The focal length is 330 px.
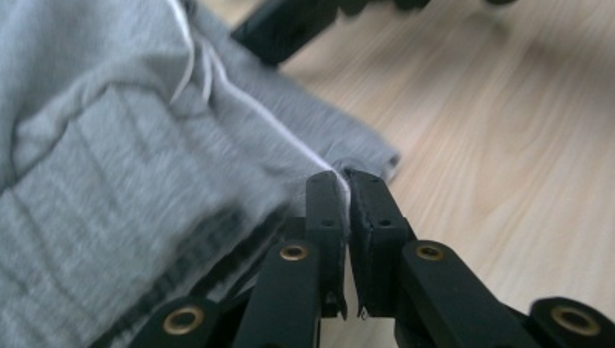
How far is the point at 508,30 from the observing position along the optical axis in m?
0.194

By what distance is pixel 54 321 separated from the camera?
0.274 feet

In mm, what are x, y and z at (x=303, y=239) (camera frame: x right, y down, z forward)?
(-1, 16, 83)

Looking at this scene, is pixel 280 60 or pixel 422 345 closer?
pixel 422 345

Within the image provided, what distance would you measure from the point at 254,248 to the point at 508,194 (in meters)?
0.112

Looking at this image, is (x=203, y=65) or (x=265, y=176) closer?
(x=265, y=176)

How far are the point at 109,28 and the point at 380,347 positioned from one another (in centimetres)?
17.0

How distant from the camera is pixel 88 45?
14.2cm

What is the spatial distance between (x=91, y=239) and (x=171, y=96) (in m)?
0.058

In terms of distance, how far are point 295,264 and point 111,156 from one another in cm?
7.1

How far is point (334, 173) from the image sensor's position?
0.108 meters

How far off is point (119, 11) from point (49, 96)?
0.060 meters

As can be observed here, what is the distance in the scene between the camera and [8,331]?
0.081 meters

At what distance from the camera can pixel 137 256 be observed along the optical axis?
0.293ft

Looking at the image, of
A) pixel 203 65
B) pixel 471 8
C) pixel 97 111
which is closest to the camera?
pixel 97 111

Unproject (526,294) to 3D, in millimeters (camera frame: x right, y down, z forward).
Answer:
(82, 45, 123)

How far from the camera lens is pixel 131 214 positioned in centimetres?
9.3

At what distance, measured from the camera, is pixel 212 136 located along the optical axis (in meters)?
0.115

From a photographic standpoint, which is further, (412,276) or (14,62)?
(14,62)

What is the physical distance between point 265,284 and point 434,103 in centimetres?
13.3

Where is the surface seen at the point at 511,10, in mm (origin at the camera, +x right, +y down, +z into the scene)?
(125, -100, 203)

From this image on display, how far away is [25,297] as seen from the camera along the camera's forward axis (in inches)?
3.34

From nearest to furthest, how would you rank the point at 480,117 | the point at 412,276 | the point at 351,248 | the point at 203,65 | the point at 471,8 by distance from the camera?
the point at 412,276 → the point at 351,248 → the point at 203,65 → the point at 480,117 → the point at 471,8
